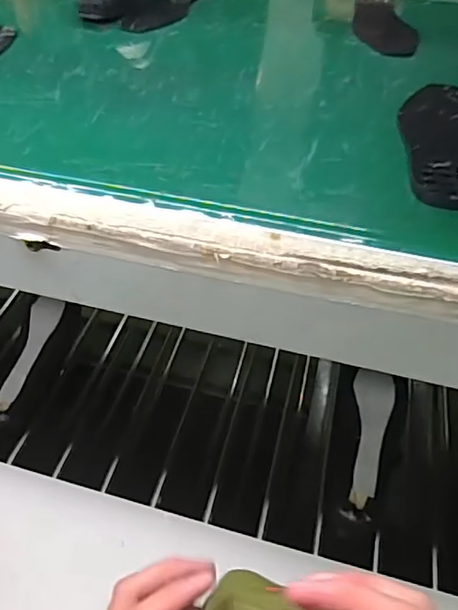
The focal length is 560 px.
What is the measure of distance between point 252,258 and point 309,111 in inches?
10.31

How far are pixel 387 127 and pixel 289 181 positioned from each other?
6.21 inches

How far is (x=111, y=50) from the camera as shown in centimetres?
68.7

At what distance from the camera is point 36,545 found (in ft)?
1.769

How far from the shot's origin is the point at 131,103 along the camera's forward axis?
22.85 inches

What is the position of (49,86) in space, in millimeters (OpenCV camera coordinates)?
(-194, -234, 607)

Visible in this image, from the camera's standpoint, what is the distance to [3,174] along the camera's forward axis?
45.9cm

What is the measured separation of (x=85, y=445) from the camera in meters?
0.692

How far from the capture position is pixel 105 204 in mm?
430

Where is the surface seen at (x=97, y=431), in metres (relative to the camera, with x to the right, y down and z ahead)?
(-0.172, 0.165, 0.710)

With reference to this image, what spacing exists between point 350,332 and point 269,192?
0.129m

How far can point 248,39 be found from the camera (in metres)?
0.739

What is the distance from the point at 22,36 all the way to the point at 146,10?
175 millimetres

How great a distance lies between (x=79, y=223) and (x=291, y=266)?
15.6cm

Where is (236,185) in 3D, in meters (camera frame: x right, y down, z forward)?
(0.005, -0.097, 0.472)

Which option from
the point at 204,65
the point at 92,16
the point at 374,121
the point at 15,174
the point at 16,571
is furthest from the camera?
the point at 92,16

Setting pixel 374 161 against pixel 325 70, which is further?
pixel 325 70

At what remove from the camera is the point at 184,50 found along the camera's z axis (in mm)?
703

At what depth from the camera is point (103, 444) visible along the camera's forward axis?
2.287 ft

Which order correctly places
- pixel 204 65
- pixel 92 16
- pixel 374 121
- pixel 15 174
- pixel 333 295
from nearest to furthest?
pixel 333 295 → pixel 15 174 → pixel 374 121 → pixel 204 65 → pixel 92 16

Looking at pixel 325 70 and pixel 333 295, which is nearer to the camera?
pixel 333 295

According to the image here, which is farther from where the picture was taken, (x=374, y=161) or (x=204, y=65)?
(x=204, y=65)

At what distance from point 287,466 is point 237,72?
0.470 m
